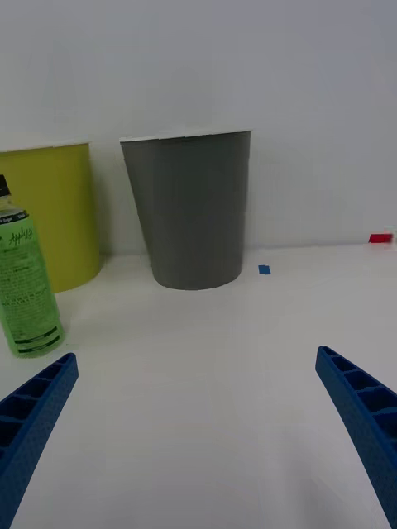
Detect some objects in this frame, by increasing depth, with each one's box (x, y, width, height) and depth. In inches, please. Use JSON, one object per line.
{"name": "green bottle", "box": [0, 175, 64, 183], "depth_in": 14.2}
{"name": "gray bucket", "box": [121, 131, 130, 159], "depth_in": 17.6}
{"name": "yellow bucket", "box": [0, 143, 99, 150], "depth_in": 19.0}
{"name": "blue tape piece", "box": [258, 265, 12, 10], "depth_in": 22.6}
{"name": "red object", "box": [369, 233, 24, 10], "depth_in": 25.6}

